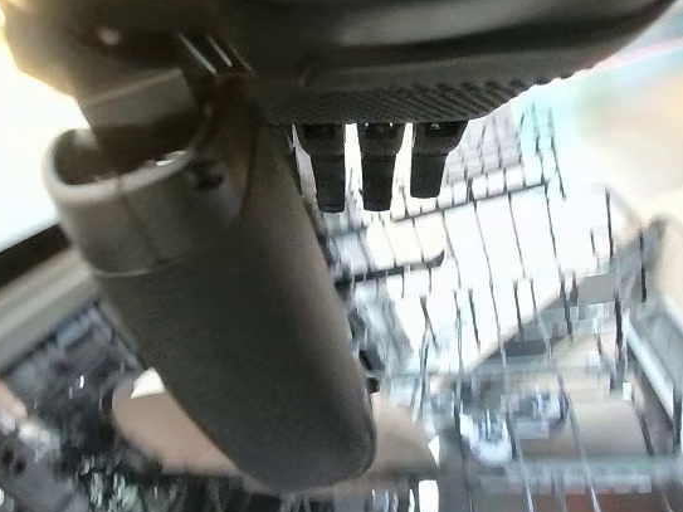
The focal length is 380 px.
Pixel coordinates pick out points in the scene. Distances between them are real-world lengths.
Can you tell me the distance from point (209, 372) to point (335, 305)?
2.5cm

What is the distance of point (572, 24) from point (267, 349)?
0.204 ft

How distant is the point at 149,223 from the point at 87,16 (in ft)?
0.076

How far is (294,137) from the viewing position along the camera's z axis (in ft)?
0.463

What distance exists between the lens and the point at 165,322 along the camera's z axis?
0.057 m

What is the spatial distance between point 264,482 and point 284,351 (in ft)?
0.134

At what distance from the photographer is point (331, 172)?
0.159m

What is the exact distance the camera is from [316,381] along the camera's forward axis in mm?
68

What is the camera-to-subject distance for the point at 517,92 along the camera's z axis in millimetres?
72

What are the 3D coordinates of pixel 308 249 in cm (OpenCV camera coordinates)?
(-0.5, -0.1, 6.4)

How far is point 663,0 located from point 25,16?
0.079 metres

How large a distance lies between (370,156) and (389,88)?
11.0 cm

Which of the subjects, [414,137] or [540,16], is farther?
[414,137]

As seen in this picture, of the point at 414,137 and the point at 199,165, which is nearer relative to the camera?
the point at 199,165

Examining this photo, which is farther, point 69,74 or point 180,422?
point 180,422

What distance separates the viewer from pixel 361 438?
82 millimetres

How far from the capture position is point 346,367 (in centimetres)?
7.4

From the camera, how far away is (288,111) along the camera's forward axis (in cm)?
6.6

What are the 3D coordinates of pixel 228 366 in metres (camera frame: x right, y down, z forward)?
(-0.018, 0.018, 0.061)

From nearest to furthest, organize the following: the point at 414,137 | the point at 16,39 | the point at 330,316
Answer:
the point at 16,39 → the point at 330,316 → the point at 414,137

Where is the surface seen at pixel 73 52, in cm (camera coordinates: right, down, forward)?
(-3.1, -2.3, 4.7)

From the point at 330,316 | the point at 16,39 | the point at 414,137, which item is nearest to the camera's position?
the point at 16,39

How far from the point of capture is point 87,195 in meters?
0.048
